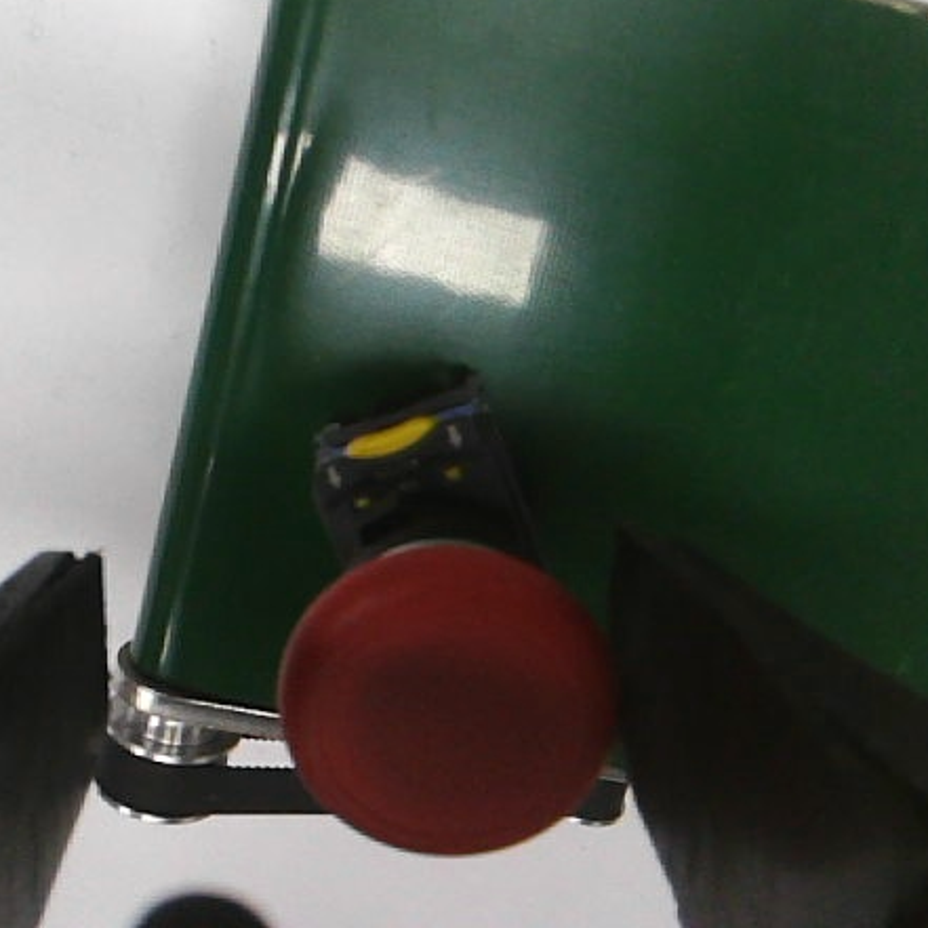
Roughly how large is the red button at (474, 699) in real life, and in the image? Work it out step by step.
True span ~ 4.0 cm
Edges: (280, 699), (613, 699)
Span in the image = 613 - 280 = 333 px
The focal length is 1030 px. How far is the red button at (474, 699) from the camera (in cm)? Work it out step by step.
Depth = focal length * true span / span in the image = 1030 * 4.0 / 333 = 12.4 cm
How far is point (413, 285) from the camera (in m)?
0.184
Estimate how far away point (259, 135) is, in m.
0.181
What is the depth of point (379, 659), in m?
0.121
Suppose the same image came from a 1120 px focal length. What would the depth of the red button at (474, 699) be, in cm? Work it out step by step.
Depth = focal length * true span / span in the image = 1120 * 4.0 / 333 = 13.5 cm
